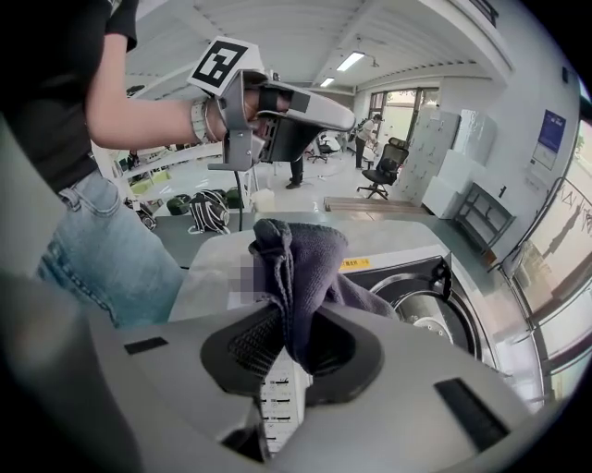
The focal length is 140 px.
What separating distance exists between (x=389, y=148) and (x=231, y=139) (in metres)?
2.92

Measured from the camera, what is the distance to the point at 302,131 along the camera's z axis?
0.17 m

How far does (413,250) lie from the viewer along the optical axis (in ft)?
0.56

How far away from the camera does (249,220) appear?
145.2 centimetres

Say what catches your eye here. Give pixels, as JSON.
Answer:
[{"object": "stove", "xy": [421, 291]}, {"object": "cloth", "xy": [294, 262]}]

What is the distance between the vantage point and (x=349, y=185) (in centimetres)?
279.3

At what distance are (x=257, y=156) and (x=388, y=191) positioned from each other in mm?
3182

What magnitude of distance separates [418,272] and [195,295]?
346mm

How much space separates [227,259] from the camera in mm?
257

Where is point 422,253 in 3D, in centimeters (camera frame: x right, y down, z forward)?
(18.4, 3.1, 16.5)

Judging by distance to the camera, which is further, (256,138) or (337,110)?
(256,138)

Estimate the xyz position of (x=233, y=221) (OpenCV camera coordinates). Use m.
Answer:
(-0.682, -0.126, 1.431)

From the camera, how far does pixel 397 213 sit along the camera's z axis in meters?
1.72

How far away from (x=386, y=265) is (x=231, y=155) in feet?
0.77

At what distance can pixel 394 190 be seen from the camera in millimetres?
2624

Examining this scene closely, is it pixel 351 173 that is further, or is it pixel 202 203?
pixel 351 173

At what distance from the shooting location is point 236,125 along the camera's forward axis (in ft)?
0.42

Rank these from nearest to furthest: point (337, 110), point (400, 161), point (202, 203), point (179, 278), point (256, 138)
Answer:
point (337, 110) < point (256, 138) < point (179, 278) < point (202, 203) < point (400, 161)
